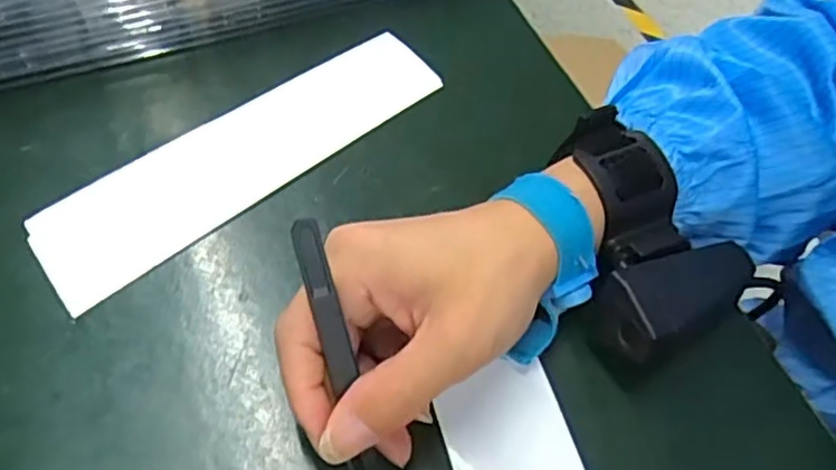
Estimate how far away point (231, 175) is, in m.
0.344
